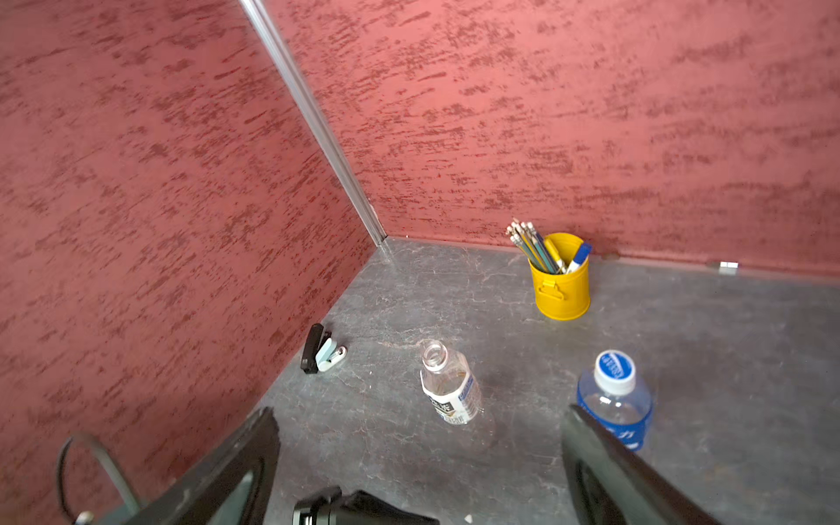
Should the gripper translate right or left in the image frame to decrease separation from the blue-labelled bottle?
right
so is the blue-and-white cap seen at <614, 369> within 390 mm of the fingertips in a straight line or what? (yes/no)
yes
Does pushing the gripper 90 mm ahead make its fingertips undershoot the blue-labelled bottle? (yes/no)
yes
